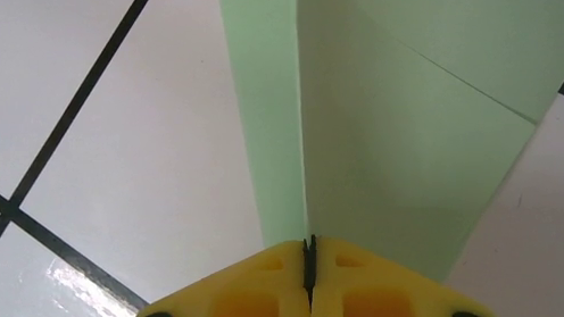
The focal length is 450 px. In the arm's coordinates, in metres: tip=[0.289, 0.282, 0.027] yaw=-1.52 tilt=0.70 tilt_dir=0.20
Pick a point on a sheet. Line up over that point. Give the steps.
Sheet: pixel (426, 7)
Going straight down, the gripper lands at: (319, 257)
Error right in the picture ≈ 0.030 m
Error up in the picture ≈ 0.062 m
Picture right, in the arm's axes = (cos(yaw), sin(yaw)) = (cos(-1.52), sin(-1.52)) = (0.051, -0.999)
Picture up, in the arm's axes = (-sin(yaw), cos(yaw)) = (0.999, 0.051)
Move = error right × picture right + error up × picture up = 0.030 × (0.051, -0.999) + 0.062 × (0.999, 0.051) = (0.063, -0.027) m
New position = tip + move = (0.289, 0.282) + (0.063, -0.027) = (0.352, 0.255) m
Distance to move = √(0.063² + (-0.027)²) = 0.069 m
Lined up to begin with (within 0.02 m)? 0.069 ≥ 0.02, so no
